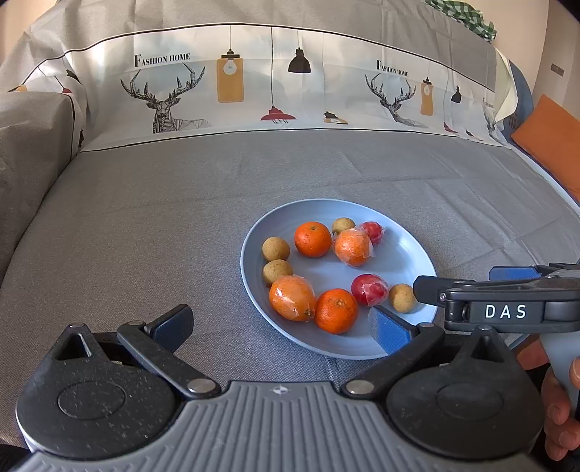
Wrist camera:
**Question:** Which one's further back, the point at (x=366, y=48) or the point at (x=333, y=401)?
**Answer:** the point at (x=366, y=48)

**Question:** Which one's further back, the point at (x=435, y=47) or the point at (x=512, y=222)?
**Answer:** the point at (x=435, y=47)

**Question:** Which one's further back, the point at (x=134, y=245) or the point at (x=340, y=65)?
**Answer:** the point at (x=340, y=65)

**Question:** What's the distance to the point at (x=454, y=44) from the camera position?
**Answer:** 60.9 cm

